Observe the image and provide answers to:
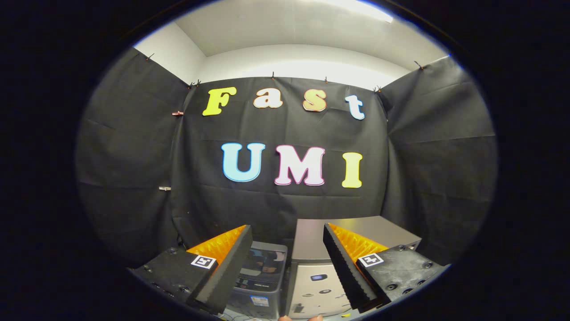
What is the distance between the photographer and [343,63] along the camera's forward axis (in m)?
1.07

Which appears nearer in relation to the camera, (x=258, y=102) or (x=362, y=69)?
(x=258, y=102)

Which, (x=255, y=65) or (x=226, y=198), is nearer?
(x=226, y=198)

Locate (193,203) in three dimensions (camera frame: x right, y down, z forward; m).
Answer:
(-0.639, 0.283, 0.795)

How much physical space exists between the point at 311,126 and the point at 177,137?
0.98 meters

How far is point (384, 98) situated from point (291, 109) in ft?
3.08

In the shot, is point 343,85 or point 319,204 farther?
point 343,85

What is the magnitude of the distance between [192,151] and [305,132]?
78.8cm

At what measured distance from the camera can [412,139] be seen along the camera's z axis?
0.77 meters

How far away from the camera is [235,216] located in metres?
0.81

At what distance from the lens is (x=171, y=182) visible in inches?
31.29

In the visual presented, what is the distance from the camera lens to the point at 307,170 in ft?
2.89

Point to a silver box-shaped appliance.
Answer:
[312, 285]

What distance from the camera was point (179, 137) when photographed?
0.84 m

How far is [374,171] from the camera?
90.8 cm

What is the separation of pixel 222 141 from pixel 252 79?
64.9cm

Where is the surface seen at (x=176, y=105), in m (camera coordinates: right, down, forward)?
(-0.948, -0.584, 0.847)

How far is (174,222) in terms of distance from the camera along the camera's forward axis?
0.75m

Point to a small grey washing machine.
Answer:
(262, 272)
